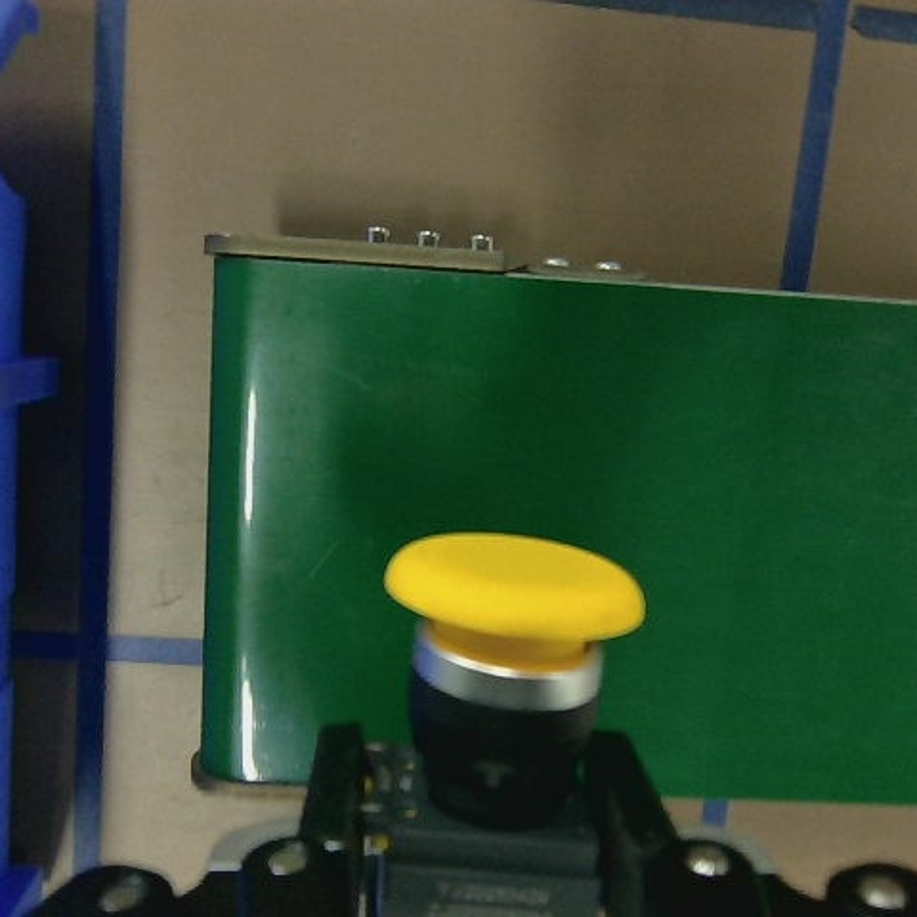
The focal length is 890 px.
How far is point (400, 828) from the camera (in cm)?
12.7
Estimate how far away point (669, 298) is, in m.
0.245
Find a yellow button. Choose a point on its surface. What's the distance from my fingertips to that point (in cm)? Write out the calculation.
Where the fingertips would meet: pixel (486, 779), depth: about 16.0 cm
Yellow button: pixel (511, 585), depth: about 13.6 cm
Forward = object depth - fingertip depth = 13.6 - 16.0 = -2.4 cm
Right of the fingertips: about 0.2 cm
Down from the fingertips: about -3.9 cm
Straight-line distance = sqrt(forward^2 + right^2 + down^2) = sqrt((-2.4)^2 + 0.2^2 + (-3.9)^2) = 4.6 cm
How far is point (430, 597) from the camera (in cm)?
13.8
